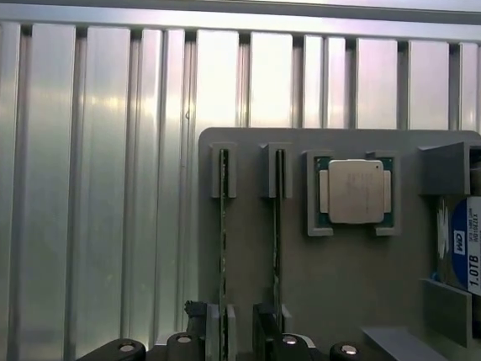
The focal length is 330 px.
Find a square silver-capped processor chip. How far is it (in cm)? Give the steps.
Location: (355, 179)
Endpoints: (356, 160), (356, 223)
Apparent size = 223 - 160 = 63 px
Physical size ~ 4.2 cm
Distance from the camera = focal length * physical size / apparent size = 330 * 4.2 / 63 = 22.0 cm
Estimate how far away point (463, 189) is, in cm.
19.9
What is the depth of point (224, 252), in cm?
22.6
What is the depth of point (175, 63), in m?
0.24
